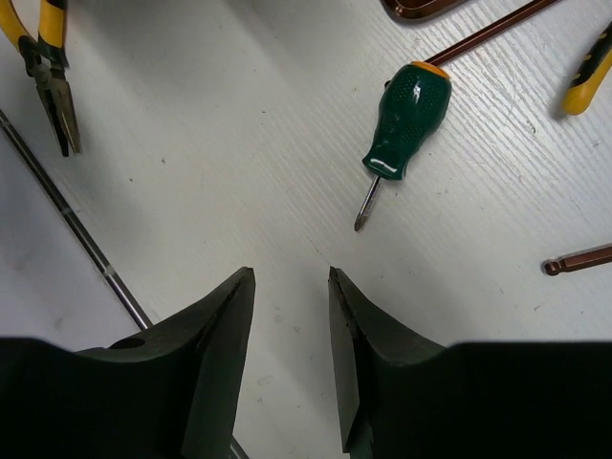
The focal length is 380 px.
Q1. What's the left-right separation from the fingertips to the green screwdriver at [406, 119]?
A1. Approximately 5.7 centimeters to the right.

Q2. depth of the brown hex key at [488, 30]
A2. Somewhere near 19.3 centimeters.

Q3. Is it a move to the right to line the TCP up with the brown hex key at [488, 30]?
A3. yes

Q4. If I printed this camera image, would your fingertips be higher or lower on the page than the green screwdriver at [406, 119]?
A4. In the camera image, the fingertips appear lower than the green screwdriver at [406, 119].

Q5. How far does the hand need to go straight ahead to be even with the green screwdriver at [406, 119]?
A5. Still 8.5 centimeters.

